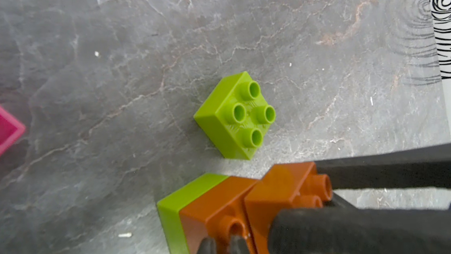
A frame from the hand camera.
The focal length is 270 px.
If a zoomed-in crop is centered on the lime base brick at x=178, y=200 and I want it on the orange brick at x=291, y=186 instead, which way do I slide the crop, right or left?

right

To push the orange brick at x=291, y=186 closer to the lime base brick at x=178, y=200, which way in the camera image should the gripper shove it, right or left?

left

